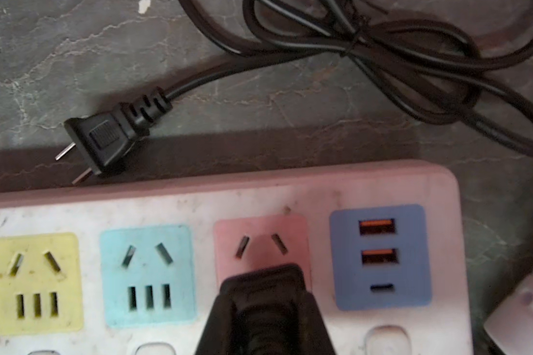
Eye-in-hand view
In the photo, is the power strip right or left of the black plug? left
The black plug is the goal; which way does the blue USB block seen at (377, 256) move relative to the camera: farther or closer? closer
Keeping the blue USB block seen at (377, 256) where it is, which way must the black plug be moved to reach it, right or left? right
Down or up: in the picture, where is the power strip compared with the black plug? up
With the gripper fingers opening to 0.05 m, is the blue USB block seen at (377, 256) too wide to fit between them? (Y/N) N.
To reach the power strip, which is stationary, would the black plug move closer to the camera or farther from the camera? farther
